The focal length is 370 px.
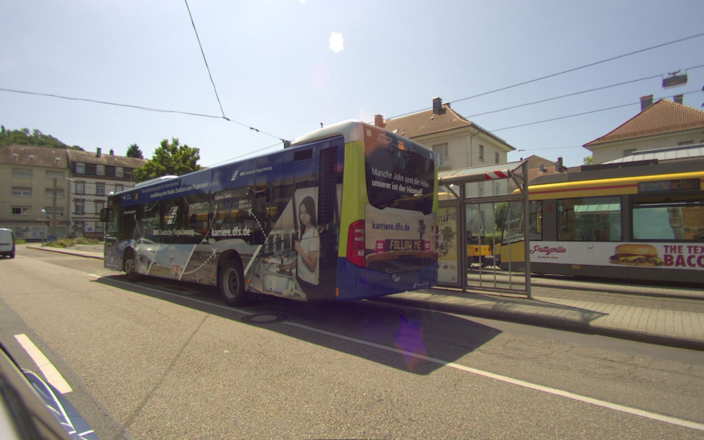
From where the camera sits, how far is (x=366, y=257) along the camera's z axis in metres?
5.31

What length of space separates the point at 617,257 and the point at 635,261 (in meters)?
0.41

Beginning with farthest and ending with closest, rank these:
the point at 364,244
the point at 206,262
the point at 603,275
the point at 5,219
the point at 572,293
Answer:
the point at 5,219, the point at 603,275, the point at 572,293, the point at 206,262, the point at 364,244

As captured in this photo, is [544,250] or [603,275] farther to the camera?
[544,250]

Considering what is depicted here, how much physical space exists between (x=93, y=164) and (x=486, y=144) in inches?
2617

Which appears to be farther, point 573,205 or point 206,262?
point 573,205

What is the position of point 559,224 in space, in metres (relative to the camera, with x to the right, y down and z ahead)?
(6.44, 0.16, 11.08)

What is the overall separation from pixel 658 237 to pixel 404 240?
25.9 feet

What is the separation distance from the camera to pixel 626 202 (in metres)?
11.9

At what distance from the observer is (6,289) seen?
402 inches

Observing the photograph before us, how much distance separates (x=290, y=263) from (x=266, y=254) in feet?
2.20

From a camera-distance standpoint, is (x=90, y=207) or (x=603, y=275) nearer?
(x=603, y=275)

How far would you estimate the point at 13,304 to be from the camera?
301 inches

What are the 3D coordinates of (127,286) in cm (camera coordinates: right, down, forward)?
(-618, 186, 1030)

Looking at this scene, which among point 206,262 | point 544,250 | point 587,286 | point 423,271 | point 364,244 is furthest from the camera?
point 544,250

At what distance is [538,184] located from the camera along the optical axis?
11.9 metres

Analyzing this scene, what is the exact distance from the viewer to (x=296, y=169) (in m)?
6.10

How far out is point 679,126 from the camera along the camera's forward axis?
105ft

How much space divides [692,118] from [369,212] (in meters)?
41.1

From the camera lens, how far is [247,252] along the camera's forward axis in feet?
22.6

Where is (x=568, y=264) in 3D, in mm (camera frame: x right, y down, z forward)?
(6544, 1315, 10796)

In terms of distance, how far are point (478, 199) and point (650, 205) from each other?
534 cm

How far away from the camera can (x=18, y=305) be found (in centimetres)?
757
